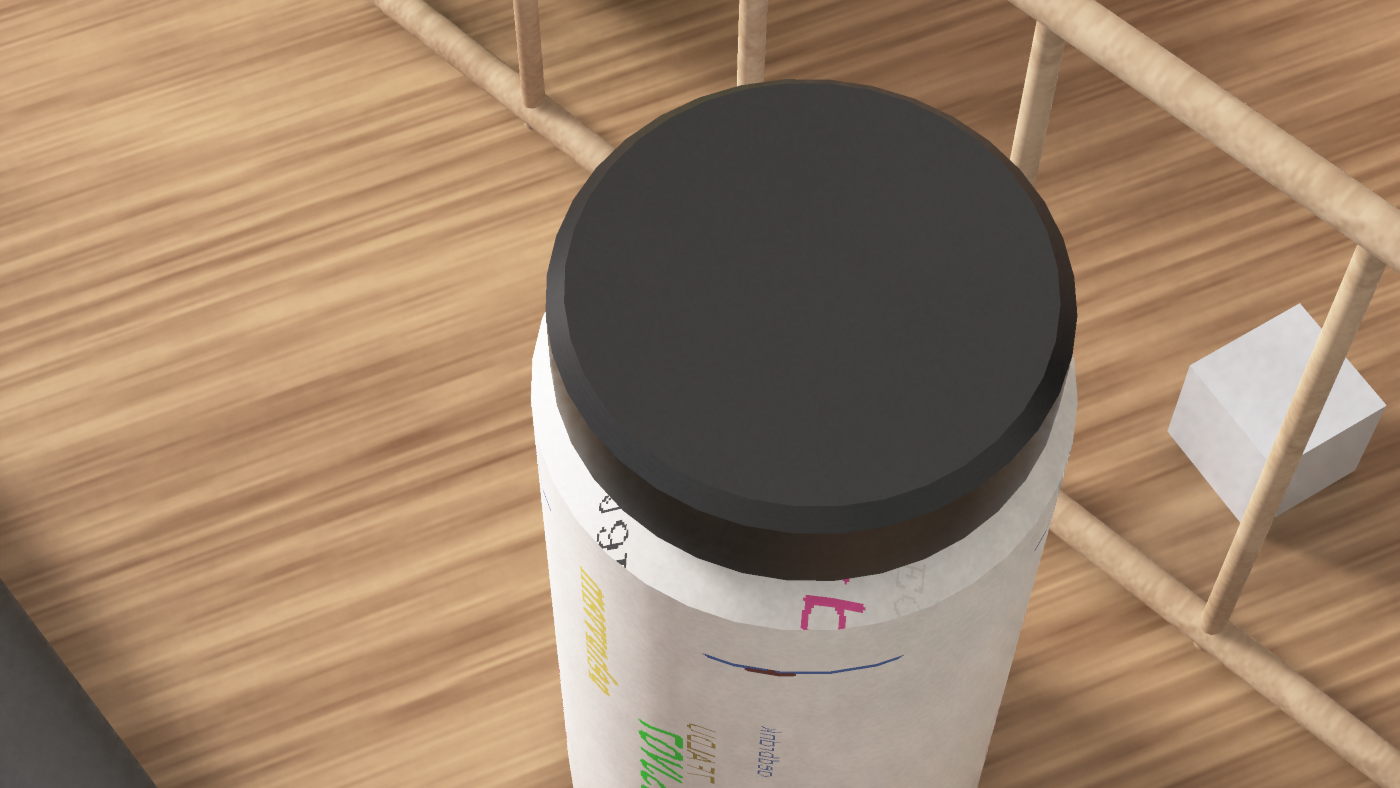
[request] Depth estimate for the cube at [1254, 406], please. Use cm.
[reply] 39.0
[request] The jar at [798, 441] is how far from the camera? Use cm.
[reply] 26.0
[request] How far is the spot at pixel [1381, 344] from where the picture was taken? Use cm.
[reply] 41.9
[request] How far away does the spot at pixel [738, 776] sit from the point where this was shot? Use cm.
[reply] 31.1
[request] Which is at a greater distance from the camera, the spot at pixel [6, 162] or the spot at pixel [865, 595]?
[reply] spot at pixel [6, 162]
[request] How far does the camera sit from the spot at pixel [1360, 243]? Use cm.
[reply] 29.4
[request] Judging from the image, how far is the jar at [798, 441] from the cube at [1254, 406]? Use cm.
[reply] 14.9
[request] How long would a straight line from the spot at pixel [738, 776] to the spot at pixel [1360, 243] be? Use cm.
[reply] 9.5
